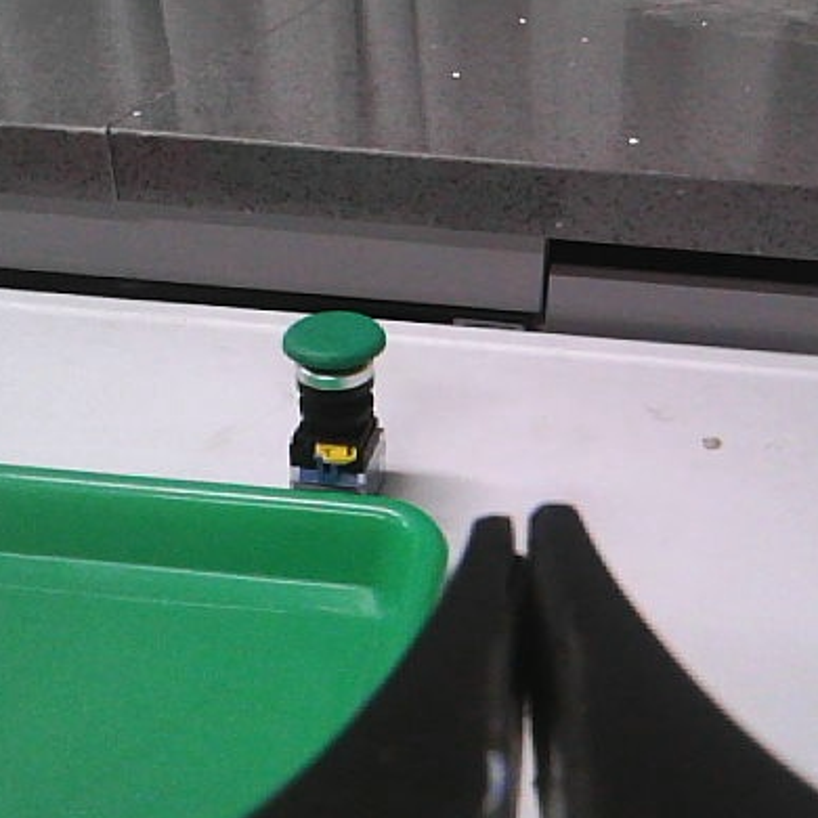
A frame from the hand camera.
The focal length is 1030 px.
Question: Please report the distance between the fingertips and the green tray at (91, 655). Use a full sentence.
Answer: The gap from the gripper tips to the green tray at (91, 655) is around 0.275 metres.

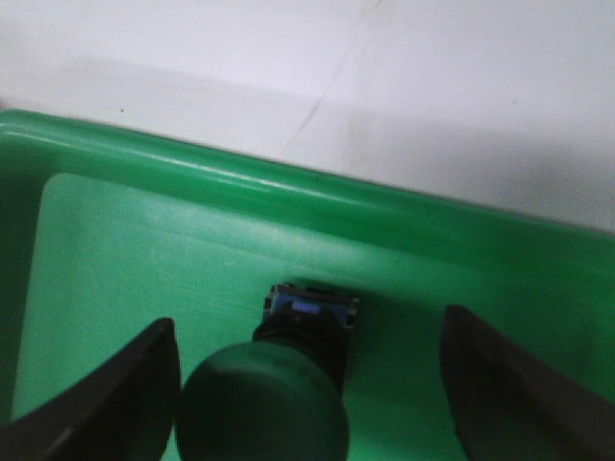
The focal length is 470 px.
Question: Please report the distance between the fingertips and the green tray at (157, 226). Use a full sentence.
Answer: The gap from the gripper tips to the green tray at (157, 226) is around 0.096 metres.

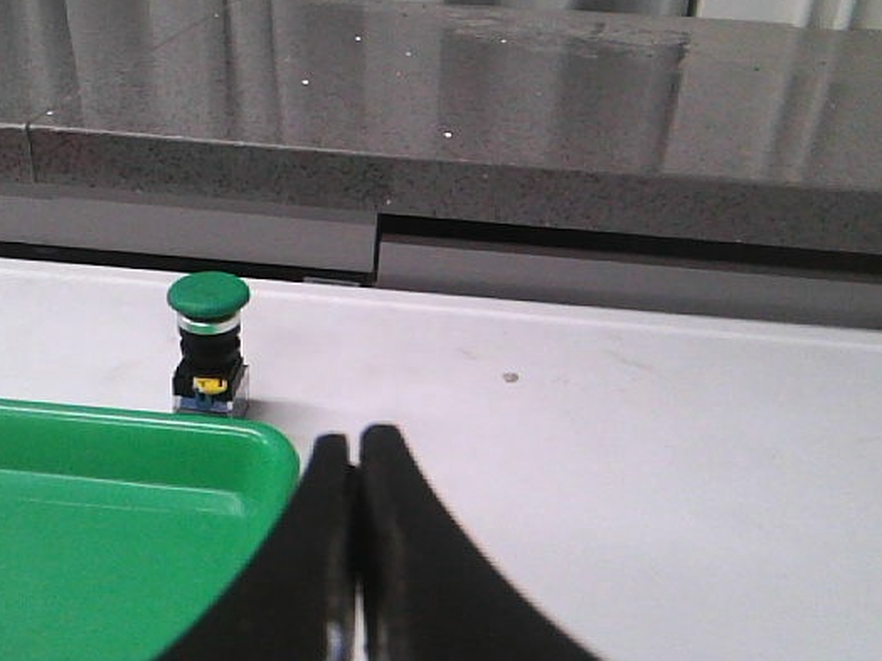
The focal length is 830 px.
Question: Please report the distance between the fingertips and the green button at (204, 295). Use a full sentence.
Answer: The gap from the gripper tips to the green button at (204, 295) is around 0.275 metres.

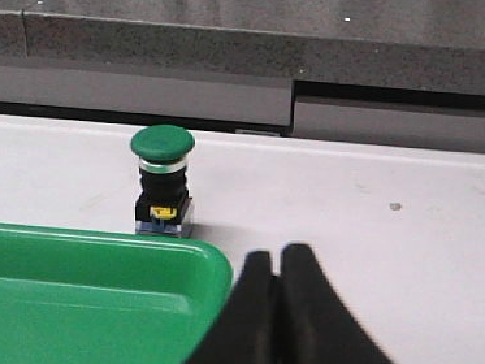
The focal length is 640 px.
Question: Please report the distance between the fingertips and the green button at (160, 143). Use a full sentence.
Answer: The gap from the gripper tips to the green button at (160, 143) is around 0.276 metres.

